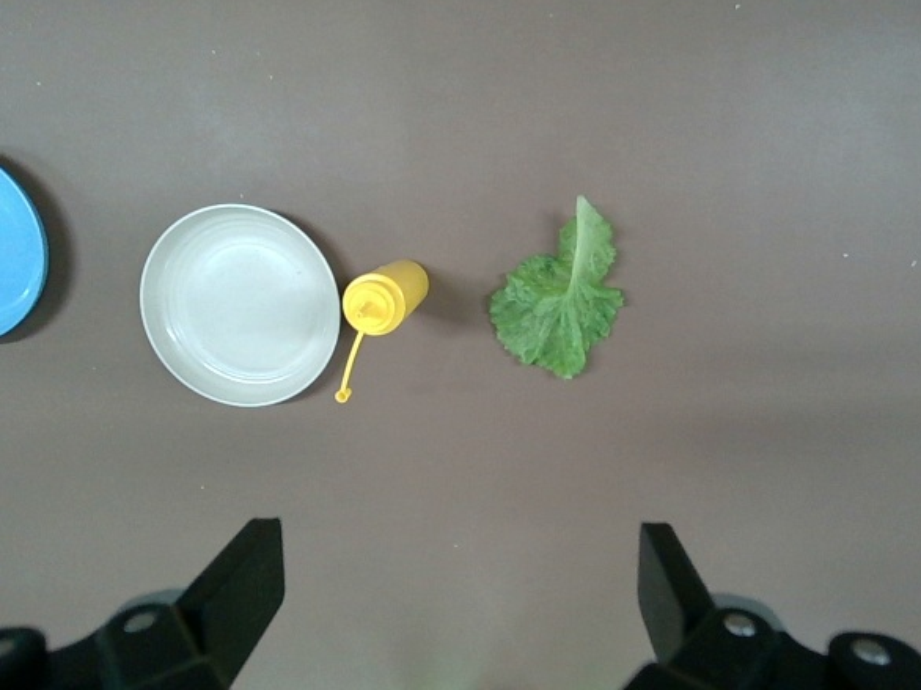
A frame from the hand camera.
Which way is the leaf from the fingertips, left or right, and how far?
right by 5.9 centimetres
Quick one: fingertip distance to the yellow squeeze bottle?
~30.2 centimetres
What's the distance to the leaf from the camera position?
~57.7 centimetres
